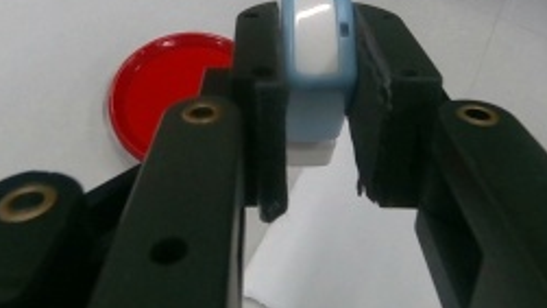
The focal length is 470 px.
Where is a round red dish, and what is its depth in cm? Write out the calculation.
Location: (160, 73)
Endpoints: (115, 130), (204, 34)
Size in the image = √((204 − 115)² + (130 − 34)²) = 131 px
True size ≈ 6.5 cm
Distance from the camera = focal length × true size ÷ size in the image = 470 × 6.5 ÷ 131 = 23.3 cm
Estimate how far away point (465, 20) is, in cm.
28.6
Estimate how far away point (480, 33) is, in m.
0.281
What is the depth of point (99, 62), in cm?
24.4
